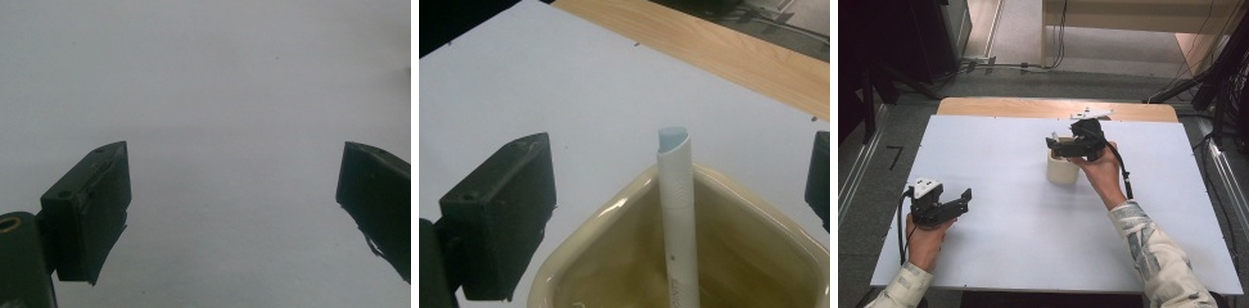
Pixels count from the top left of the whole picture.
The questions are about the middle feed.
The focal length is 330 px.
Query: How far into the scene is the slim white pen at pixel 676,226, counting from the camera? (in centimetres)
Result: 11.9 cm.
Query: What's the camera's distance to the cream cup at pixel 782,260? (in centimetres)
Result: 11.4 cm.
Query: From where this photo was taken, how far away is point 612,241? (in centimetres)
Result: 12.8 cm.
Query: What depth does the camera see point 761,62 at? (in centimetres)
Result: 34.2 cm.
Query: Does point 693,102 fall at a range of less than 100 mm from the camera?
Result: No.
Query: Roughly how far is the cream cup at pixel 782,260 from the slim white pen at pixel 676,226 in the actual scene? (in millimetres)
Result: 41 mm.
